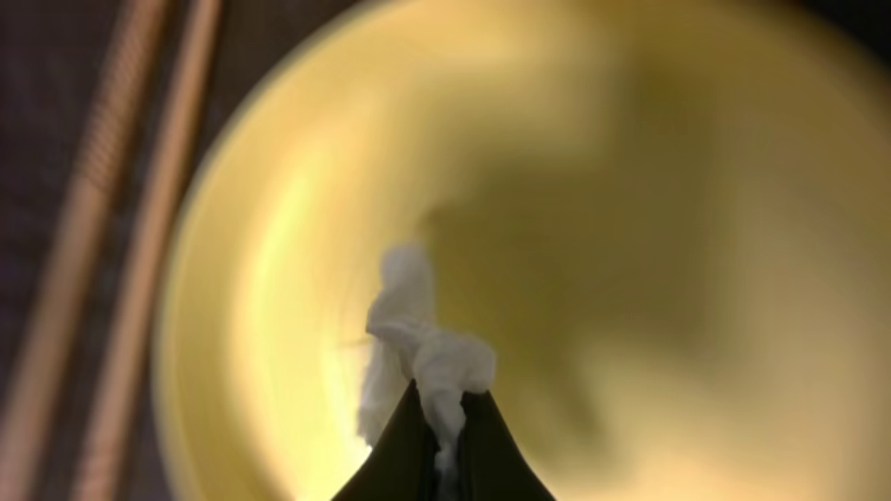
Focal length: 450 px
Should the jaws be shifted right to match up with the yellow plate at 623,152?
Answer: yes
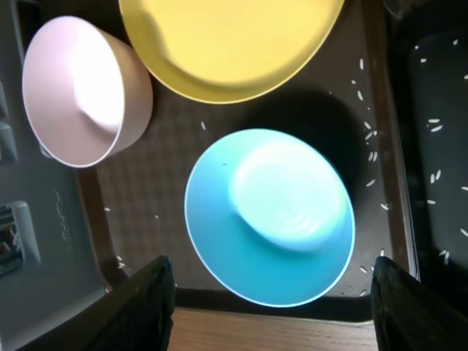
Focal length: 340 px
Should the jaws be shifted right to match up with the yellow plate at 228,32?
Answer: no
